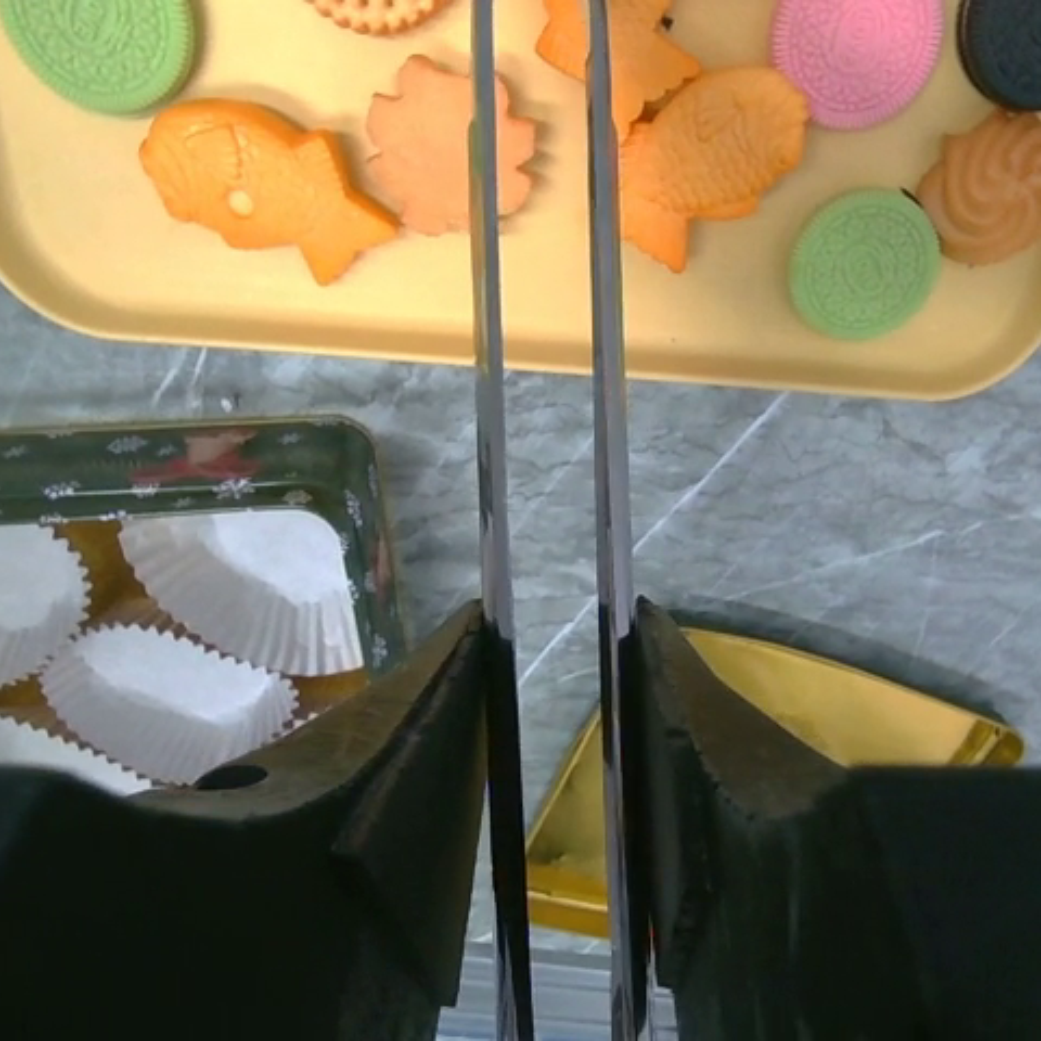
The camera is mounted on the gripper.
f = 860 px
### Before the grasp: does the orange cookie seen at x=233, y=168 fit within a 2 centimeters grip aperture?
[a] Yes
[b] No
b

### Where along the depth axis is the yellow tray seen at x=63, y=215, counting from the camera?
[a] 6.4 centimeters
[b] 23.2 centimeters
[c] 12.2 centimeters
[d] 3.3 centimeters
b

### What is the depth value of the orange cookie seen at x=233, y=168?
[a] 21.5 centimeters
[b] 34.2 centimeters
a

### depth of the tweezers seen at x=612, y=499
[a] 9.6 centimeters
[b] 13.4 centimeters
b

